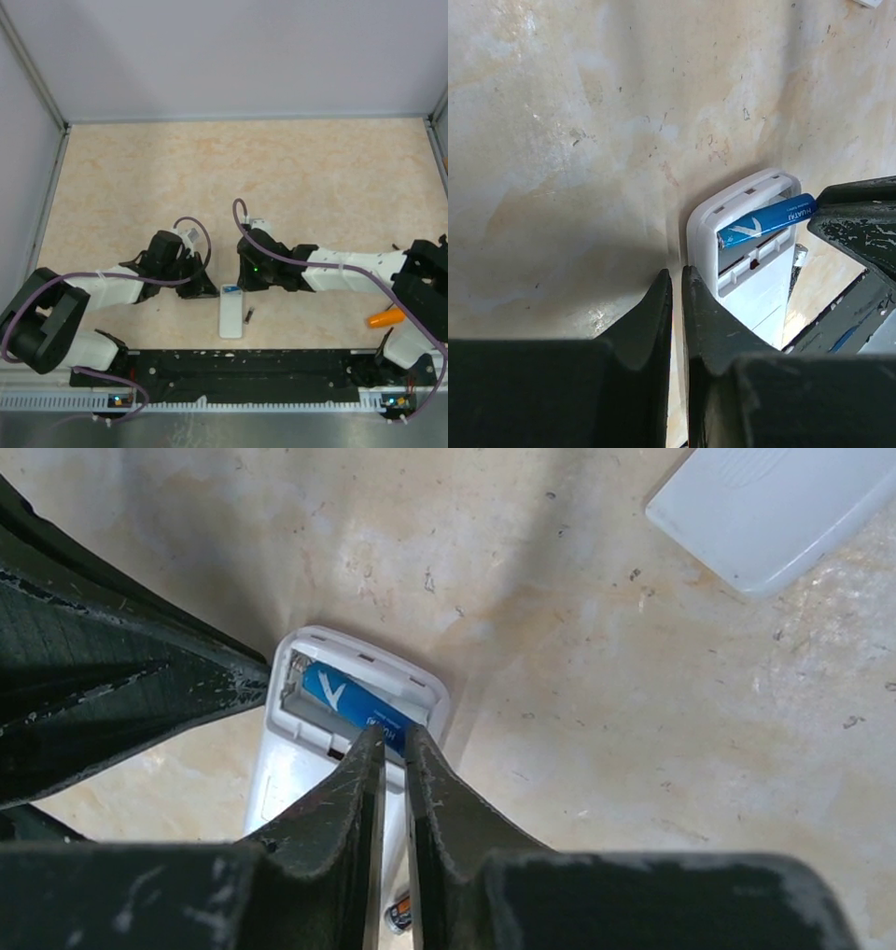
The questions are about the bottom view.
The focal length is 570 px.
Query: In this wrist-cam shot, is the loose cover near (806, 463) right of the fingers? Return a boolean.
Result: true
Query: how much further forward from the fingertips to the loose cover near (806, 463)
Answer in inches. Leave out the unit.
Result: 1.0
